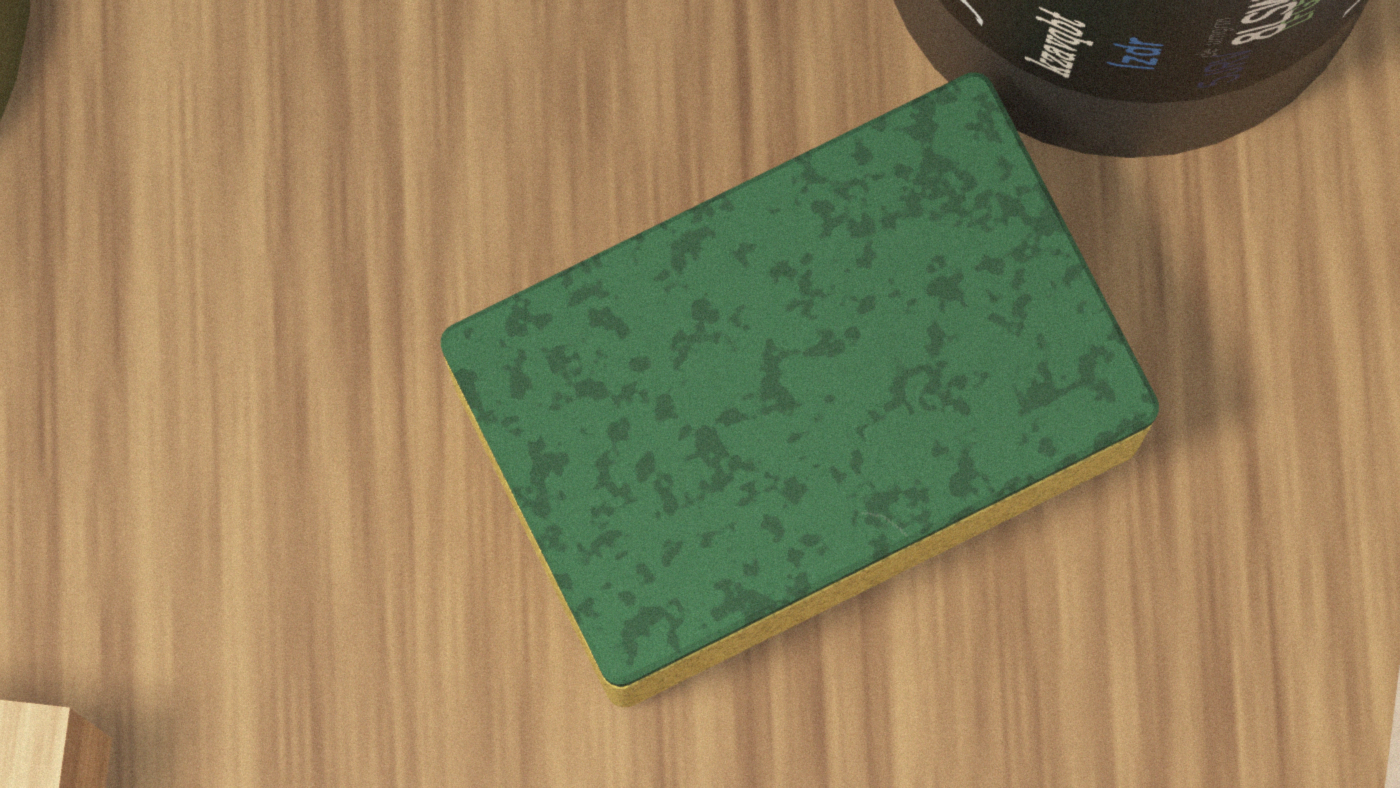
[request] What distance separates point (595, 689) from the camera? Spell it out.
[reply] Seven hundred fifty-one millimetres
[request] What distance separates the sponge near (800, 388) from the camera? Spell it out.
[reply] Seven hundred twenty millimetres
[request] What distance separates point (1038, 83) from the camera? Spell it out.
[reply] Seven hundred thirty-two millimetres
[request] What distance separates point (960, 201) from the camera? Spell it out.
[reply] Seven hundred twenty-five millimetres
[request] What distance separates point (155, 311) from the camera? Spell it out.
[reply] Seven hundred sixty-two millimetres
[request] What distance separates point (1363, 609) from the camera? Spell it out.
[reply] Seven hundred fifty-three millimetres
